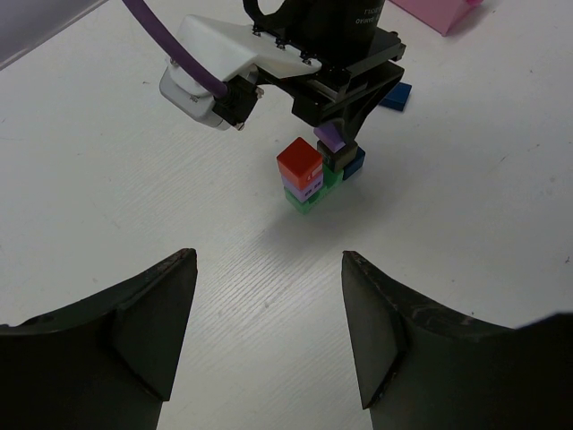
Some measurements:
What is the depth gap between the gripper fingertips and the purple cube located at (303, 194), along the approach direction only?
About 147 mm.
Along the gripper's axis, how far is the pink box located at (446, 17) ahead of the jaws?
About 371 mm.
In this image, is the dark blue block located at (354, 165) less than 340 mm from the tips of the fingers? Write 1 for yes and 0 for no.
1
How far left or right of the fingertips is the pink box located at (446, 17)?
Right: 203 mm.
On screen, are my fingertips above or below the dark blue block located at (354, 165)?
Below.
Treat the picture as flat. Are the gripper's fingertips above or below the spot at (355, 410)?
Above.
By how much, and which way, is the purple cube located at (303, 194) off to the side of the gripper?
Right: 26 mm.
